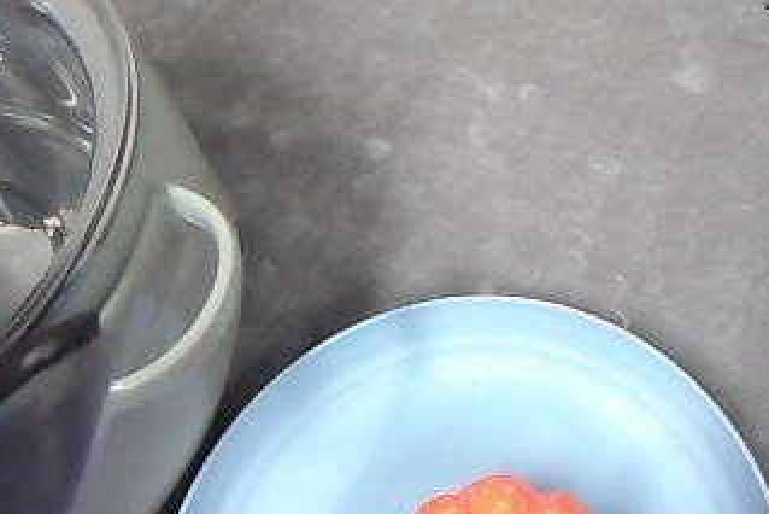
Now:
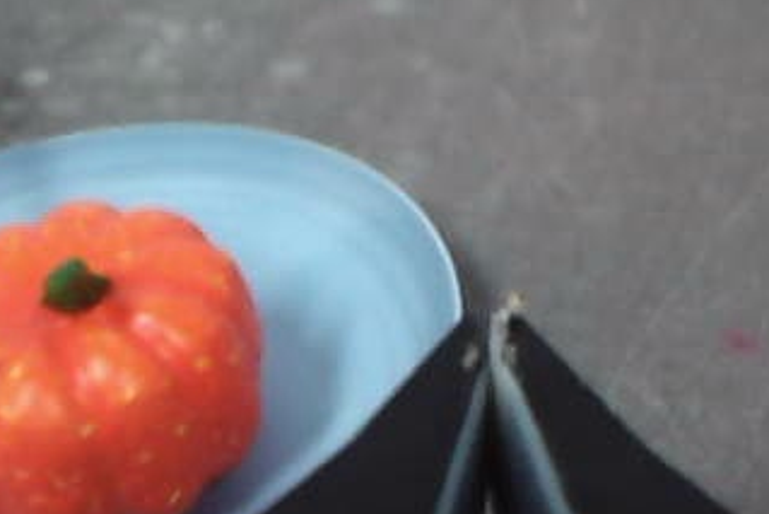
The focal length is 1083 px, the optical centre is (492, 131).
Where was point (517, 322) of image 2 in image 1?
on the gripper
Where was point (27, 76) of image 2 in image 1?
[371, 145]
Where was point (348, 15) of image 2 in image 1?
[656, 91]
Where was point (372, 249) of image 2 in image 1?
[702, 463]
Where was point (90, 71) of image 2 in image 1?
[424, 143]
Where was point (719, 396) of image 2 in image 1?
out of view
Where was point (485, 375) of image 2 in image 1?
on the gripper
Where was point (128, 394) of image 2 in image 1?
out of view
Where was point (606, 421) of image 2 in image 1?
on the gripper
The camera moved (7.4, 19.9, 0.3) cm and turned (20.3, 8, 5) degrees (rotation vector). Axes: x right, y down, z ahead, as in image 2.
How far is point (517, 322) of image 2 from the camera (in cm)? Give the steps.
In image 1: it moves with the camera, so can't triangulate
Estimated depth: about 13.1 cm
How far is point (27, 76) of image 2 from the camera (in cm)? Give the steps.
In image 1: (371, 145)
Lens distortion: small
Without the rotation = (371, 145) rotated by (-20.3, -8, -5) degrees = (218, 573)
Parallax in y = 573 - 76 = 497 px
Pixels from centre = 573 - 131 = 442 px
Depth = (focal length * move down - pixels from centre * move ahead) / parallax = (1083 * 19.9 - 442 * 0.3) / 497 = (21551.7 - 132.6) / 497 = 21419.1 / 497 = 43.1 cm
